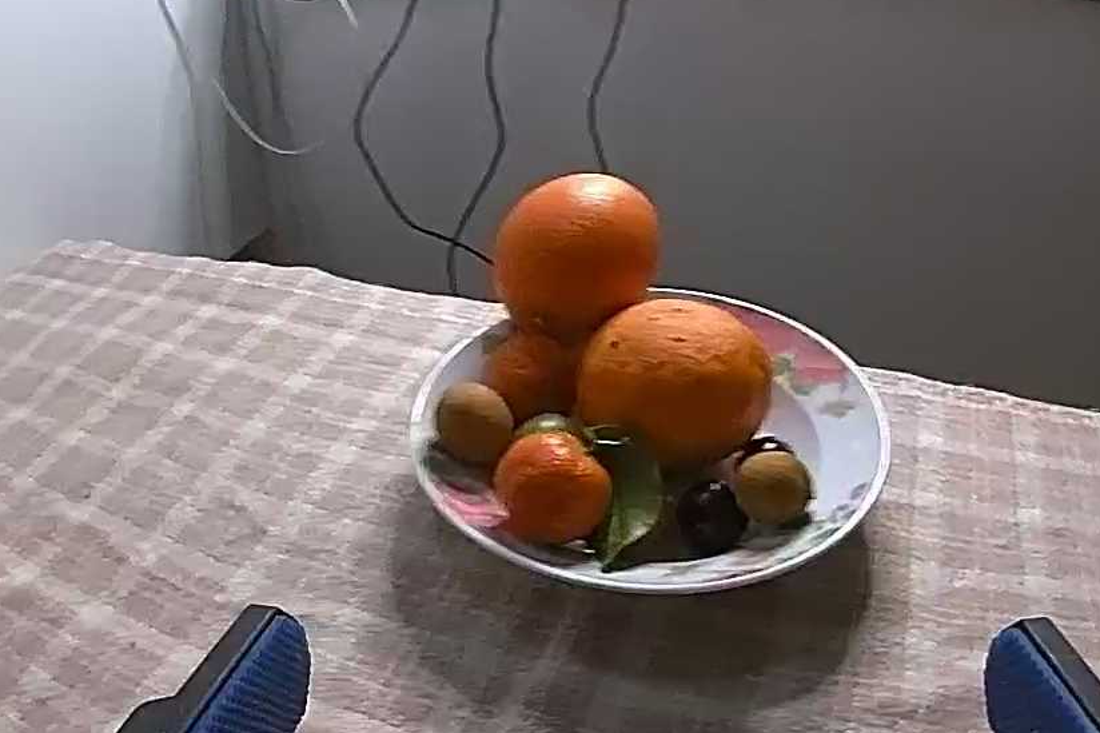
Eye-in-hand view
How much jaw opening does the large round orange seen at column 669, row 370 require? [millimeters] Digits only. 67
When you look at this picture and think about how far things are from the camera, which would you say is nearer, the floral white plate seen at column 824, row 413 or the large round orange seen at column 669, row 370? large round orange
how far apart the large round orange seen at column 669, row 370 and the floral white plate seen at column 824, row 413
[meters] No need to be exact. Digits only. 0.08
